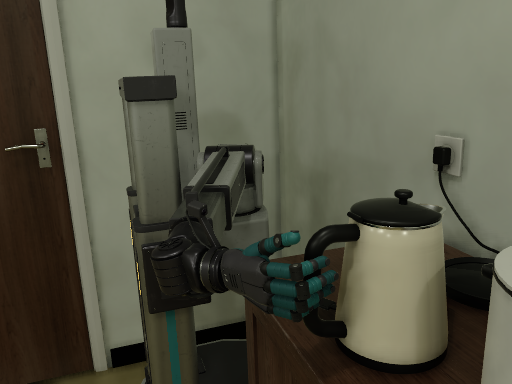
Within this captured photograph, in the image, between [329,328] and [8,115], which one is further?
[8,115]

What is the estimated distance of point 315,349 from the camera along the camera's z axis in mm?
620

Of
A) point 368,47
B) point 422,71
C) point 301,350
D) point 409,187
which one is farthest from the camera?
point 368,47

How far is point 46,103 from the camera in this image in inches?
64.14

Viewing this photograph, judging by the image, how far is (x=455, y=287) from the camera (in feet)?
2.467

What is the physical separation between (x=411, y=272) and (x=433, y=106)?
0.593 m

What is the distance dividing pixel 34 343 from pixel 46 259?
377mm

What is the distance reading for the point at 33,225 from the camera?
5.616 feet

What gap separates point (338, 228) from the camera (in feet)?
1.819

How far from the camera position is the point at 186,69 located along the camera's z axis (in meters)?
1.257

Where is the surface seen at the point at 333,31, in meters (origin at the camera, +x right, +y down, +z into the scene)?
(0.250, -0.518, 1.393)

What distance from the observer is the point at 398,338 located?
0.550 metres

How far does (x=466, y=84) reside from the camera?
2.957ft

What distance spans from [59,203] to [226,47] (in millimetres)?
927

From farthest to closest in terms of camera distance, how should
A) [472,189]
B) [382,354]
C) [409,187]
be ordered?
1. [409,187]
2. [472,189]
3. [382,354]

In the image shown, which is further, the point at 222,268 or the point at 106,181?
the point at 106,181

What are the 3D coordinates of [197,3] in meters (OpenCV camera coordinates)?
(-0.232, -0.749, 1.717)

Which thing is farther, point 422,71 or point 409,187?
point 409,187

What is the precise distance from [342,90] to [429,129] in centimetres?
42.2

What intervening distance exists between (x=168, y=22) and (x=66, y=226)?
0.962 meters

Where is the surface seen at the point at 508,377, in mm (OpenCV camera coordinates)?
(227, 167, 389)

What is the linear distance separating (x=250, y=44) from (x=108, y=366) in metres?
1.550

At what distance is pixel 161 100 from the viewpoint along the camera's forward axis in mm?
933
